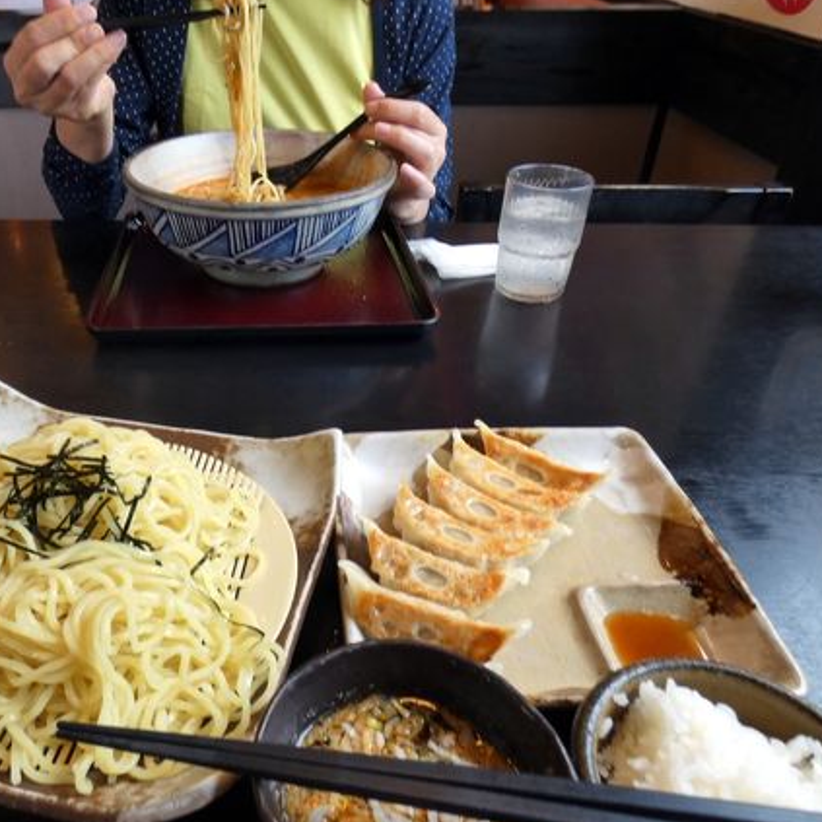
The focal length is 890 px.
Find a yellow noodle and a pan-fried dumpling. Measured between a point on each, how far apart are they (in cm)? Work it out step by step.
Yellow noodle: at (76, 613), depth ≈ 36.4 cm
Pan-fried dumpling: at (420, 618), depth ≈ 36.3 cm
Offset across the image ≈ 14.1 cm
Depth offset = 36.4 - 36.3 = 0.1 cm
Straight-line distance = √(offset across the image² + depth offset²) = √(14.1² + 0.1²) = 14.1 cm
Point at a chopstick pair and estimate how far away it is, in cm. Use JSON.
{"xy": [535, 803], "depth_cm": 26.3}
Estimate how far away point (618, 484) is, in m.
0.451
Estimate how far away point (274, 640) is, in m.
0.367
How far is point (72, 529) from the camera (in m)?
0.401
